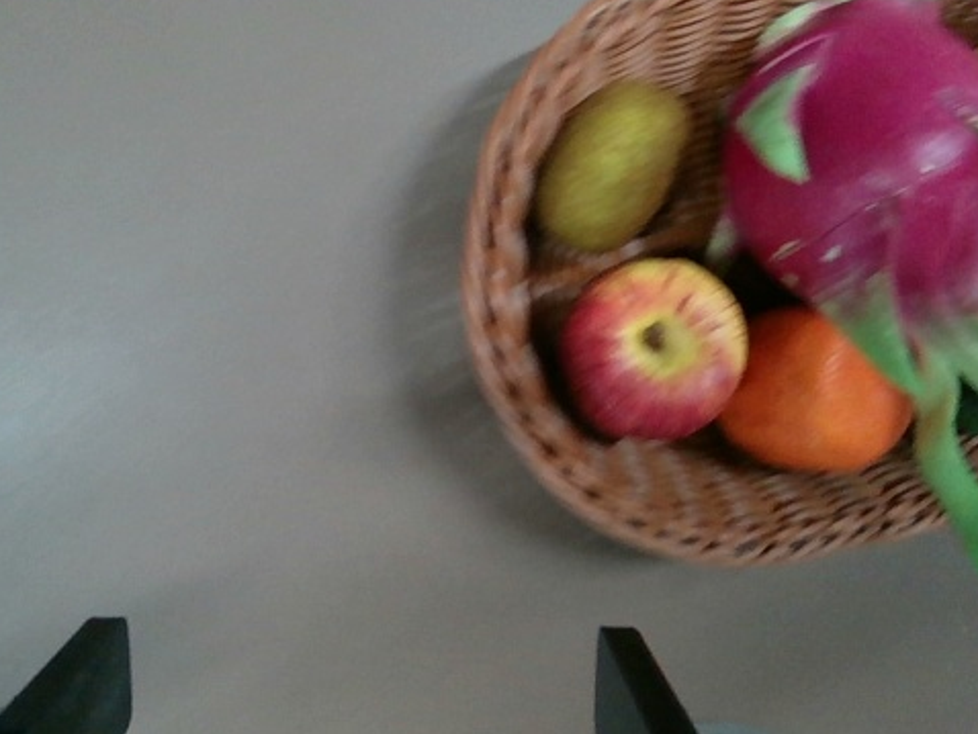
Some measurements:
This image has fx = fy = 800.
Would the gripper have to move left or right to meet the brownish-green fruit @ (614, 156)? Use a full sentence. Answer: To bring the tool in line with the brownish-green fruit @ (614, 156), nudge it right.
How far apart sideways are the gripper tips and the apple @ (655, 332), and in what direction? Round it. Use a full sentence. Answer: Lining my fingers up with the apple @ (655, 332) takes a sideways move of 0.10 meters to the right.
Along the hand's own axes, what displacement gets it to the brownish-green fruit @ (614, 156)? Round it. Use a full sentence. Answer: It's 0.08 meters to the right, 0.13 meters up and 0.14 meters forward in the gripper's frame.
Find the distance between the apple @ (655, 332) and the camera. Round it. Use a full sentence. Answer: In this image, the depth of the apple @ (655, 332) is roughly 0.30 meters.
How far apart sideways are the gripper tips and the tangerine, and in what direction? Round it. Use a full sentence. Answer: Relative to the jaws, the side-to-side position of the tangerine is 0.16 meters to the right.
